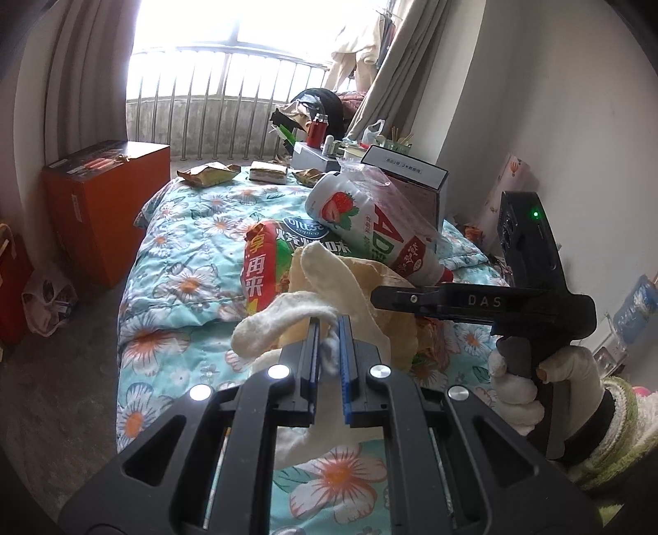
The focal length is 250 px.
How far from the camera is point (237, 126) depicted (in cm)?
204.0

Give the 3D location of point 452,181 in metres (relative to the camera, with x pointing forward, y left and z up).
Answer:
(1.550, -0.845, 0.558)

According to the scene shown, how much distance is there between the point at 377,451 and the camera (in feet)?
0.49

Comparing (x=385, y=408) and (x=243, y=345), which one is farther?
(x=243, y=345)

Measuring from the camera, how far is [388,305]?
7.30 inches

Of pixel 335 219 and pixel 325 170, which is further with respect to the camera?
pixel 325 170

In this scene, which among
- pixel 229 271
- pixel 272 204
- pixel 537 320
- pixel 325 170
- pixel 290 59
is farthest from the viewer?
pixel 290 59

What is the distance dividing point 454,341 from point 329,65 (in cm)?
262.6

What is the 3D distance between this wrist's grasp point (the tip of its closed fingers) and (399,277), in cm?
11.7

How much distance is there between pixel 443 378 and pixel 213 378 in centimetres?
21.6

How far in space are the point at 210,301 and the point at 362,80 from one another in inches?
92.31

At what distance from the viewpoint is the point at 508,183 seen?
1.28 meters

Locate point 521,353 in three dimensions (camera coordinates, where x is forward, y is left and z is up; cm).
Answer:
(12.9, -13.1, -6.3)

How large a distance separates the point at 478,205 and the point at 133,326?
2.11 m

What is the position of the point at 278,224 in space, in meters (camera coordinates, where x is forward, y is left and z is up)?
(0.275, 0.058, 0.042)

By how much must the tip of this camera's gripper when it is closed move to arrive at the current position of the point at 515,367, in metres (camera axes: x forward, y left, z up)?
(0.005, -0.134, -0.041)

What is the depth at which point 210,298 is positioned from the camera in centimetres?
22.5

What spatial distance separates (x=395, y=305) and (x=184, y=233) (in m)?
0.27

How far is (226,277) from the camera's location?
0.25 m

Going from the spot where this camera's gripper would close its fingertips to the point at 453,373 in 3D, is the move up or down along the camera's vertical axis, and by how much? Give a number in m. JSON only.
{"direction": "down", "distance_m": 0.084}

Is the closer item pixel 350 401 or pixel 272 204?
pixel 350 401

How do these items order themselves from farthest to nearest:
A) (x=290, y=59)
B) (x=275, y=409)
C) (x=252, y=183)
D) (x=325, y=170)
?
(x=290, y=59) > (x=325, y=170) > (x=252, y=183) > (x=275, y=409)

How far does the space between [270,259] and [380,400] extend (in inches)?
7.38

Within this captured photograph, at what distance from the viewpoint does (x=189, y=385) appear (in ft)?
0.52

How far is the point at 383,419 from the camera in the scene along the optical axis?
0.212 ft

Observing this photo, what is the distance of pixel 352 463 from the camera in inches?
5.50

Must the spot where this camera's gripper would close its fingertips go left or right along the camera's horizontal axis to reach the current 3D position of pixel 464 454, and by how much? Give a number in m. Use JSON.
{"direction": "right", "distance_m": 0.034}
